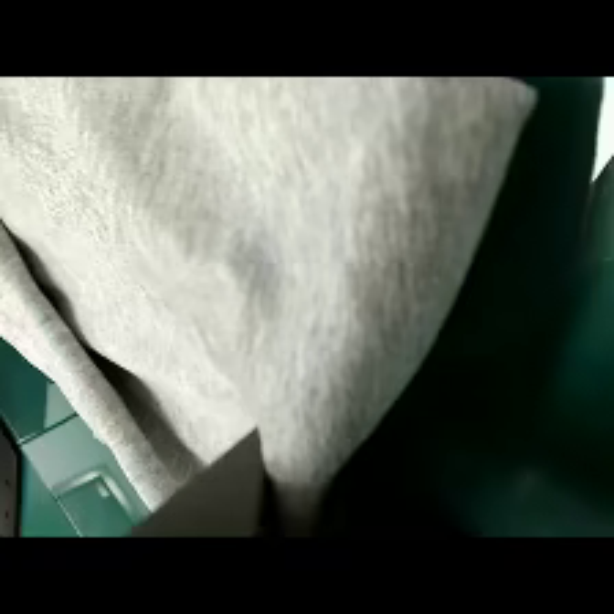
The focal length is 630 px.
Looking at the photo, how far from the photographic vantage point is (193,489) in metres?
0.12
